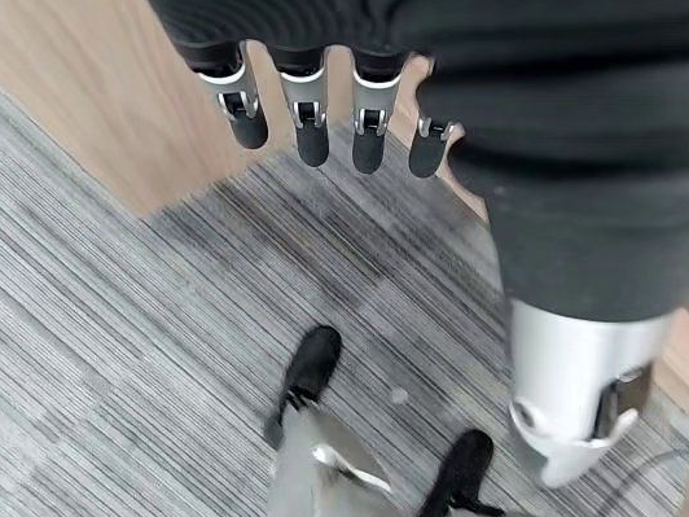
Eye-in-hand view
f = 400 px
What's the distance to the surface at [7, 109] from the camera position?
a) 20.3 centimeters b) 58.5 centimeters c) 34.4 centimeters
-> b
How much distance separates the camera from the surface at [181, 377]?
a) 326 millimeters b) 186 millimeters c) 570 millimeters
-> c
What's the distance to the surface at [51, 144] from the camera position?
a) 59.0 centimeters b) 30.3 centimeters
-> a
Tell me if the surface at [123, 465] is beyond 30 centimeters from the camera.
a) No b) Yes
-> b
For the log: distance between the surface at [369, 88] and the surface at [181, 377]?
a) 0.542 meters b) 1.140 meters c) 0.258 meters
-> a
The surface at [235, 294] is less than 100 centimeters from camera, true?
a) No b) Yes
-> b
